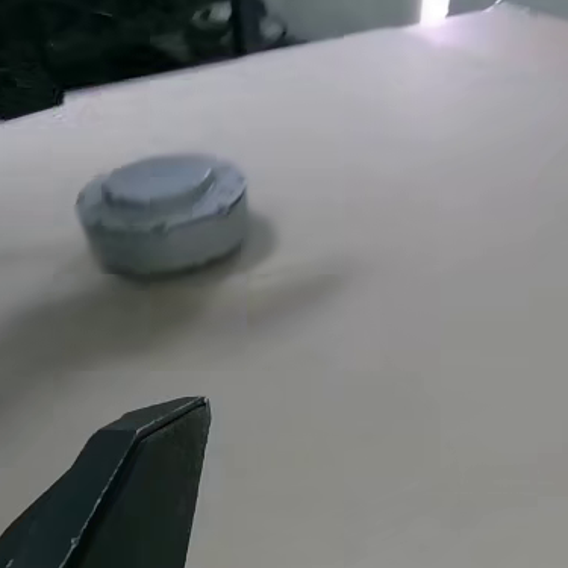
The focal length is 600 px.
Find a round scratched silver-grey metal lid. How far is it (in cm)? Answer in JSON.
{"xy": [159, 217], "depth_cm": 29.1}
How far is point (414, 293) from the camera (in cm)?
28.8
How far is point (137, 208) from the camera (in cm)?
29.2
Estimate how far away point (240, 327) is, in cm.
27.2
